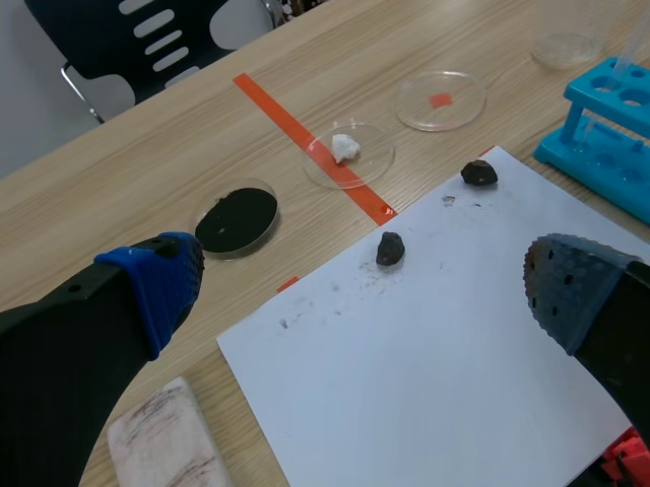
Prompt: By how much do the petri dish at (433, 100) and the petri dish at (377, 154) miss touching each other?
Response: 2.2 centimetres

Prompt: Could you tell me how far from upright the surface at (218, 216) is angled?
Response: 88 degrees

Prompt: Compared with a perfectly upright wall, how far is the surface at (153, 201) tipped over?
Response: 90 degrees

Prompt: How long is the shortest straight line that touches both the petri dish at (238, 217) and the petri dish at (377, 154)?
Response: 3.8 centimetres

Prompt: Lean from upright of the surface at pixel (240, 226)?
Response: 88 degrees

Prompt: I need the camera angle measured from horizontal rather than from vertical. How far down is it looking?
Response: 53 degrees

